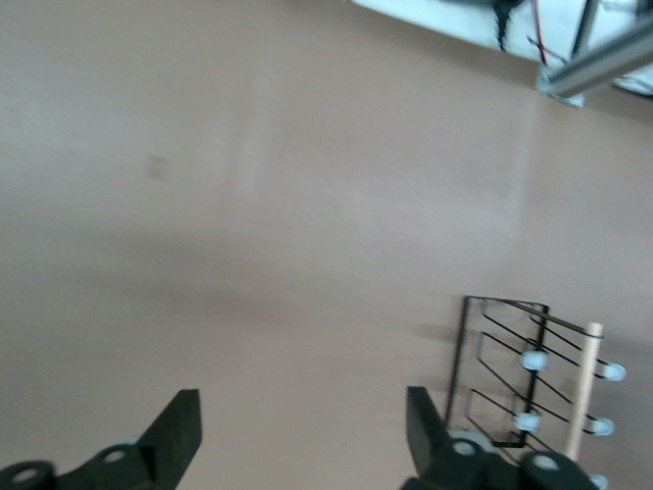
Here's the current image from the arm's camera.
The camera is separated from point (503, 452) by 60 cm.
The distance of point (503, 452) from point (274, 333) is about 40 cm.
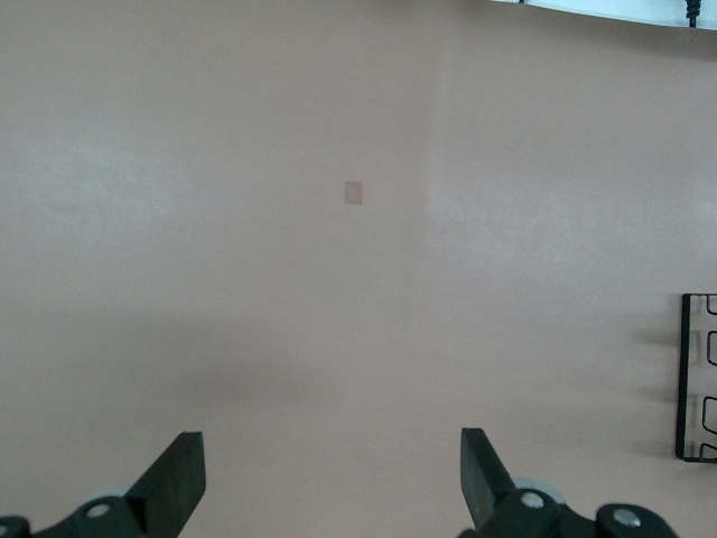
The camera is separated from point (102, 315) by 58 cm.
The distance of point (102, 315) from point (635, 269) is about 72 cm.
